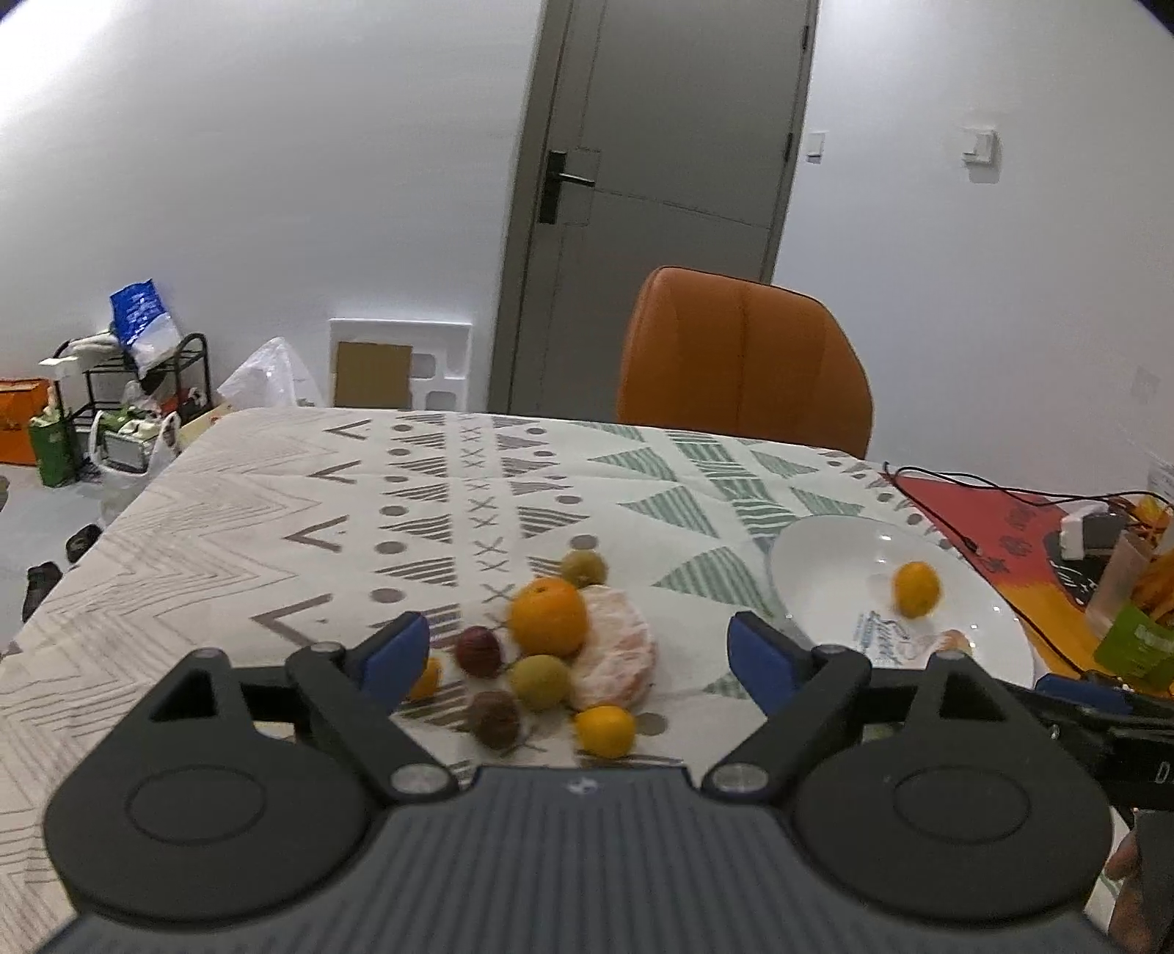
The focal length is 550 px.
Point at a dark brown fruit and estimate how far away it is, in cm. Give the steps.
Position in the image: (478, 650)
Edge pixels: (453, 652), (501, 652)
Size in pixels = 501 − 453 = 48 px
Real size ≈ 2.3 cm
Depth = focal length × real size / size in pixels = 550 × 2.3 / 48 = 26.4 cm
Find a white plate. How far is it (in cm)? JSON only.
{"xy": [833, 568], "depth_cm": 36.5}
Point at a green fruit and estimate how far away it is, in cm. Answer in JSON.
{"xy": [540, 680], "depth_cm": 23.9}
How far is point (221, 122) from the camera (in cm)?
113.1
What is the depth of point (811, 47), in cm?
127.1
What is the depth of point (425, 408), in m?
1.71
